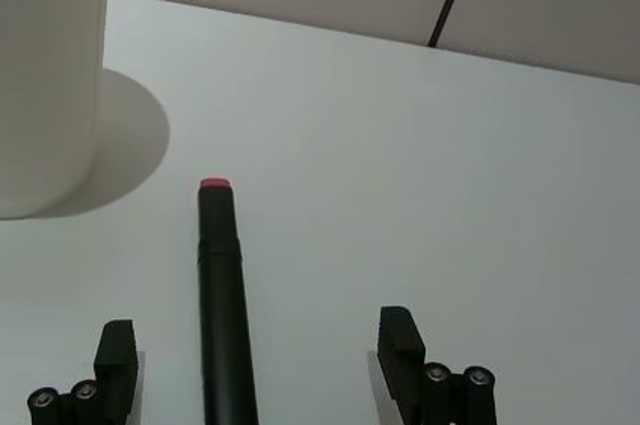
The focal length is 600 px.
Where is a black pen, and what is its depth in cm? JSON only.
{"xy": [225, 339], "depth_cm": 18.2}
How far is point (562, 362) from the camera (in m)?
0.209
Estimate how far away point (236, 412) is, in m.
0.167
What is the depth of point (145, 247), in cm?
22.5
